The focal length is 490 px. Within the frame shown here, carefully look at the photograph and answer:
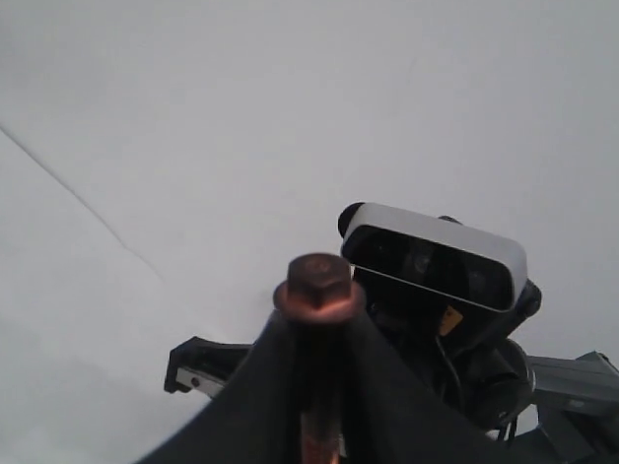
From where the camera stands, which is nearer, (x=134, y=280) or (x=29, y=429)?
(x=29, y=429)

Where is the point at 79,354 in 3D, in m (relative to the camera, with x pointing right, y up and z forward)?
(-0.237, -0.125, 0.513)

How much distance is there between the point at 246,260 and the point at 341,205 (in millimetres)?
161

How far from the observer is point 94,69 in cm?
64.9

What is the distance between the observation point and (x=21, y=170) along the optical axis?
2.123ft

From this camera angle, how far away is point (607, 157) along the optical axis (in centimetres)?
63.6

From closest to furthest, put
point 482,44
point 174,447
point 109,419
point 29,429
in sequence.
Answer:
point 174,447 < point 29,429 < point 109,419 < point 482,44

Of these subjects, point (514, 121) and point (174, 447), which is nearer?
point (174, 447)

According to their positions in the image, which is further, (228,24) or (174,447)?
(228,24)

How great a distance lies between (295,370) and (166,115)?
0.62 m

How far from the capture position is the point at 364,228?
236mm

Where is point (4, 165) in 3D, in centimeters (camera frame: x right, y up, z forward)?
(-39.1, 8.6, 62.9)

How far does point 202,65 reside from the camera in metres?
0.64

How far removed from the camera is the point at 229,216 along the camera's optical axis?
69.5cm

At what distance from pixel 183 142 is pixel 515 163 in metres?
0.45

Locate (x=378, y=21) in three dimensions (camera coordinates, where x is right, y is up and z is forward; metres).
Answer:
(0.087, 0.267, 0.607)

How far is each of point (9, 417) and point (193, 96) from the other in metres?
0.42

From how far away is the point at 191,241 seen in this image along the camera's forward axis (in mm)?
710

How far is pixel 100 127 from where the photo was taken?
2.201ft

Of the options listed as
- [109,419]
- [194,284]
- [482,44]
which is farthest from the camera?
[194,284]

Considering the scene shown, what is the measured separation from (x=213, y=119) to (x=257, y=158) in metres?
0.08

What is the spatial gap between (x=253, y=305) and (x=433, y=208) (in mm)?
297

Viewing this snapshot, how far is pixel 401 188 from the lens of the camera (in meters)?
0.67
